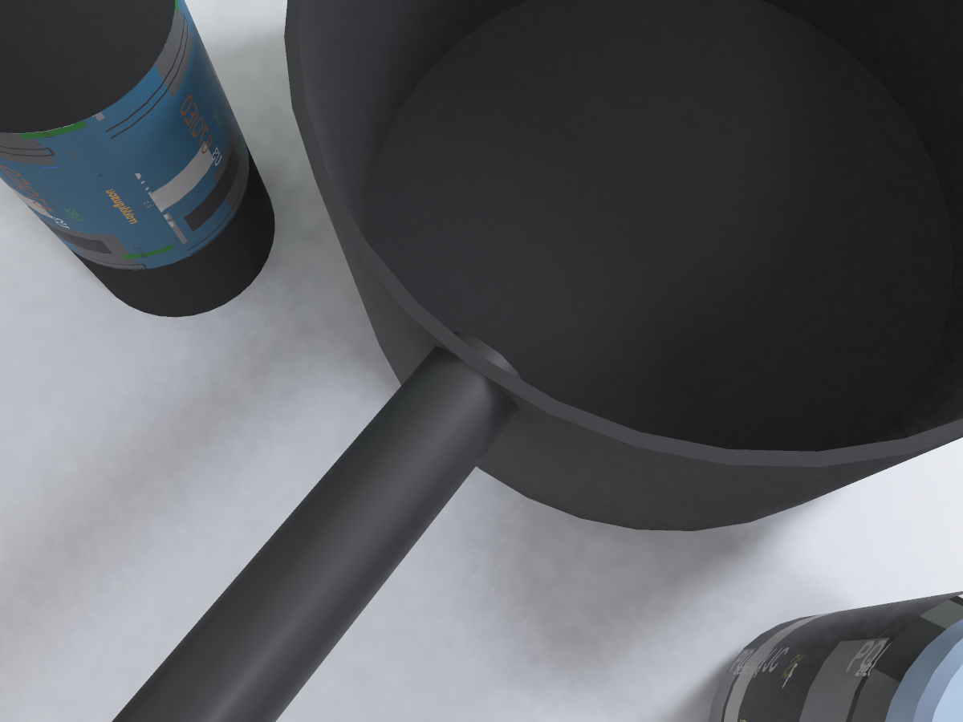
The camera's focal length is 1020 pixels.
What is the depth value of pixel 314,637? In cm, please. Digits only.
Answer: 17.6
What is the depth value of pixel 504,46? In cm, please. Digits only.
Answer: 34.6
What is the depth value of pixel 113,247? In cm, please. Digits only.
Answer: 26.8
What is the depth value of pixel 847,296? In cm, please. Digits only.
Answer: 32.1
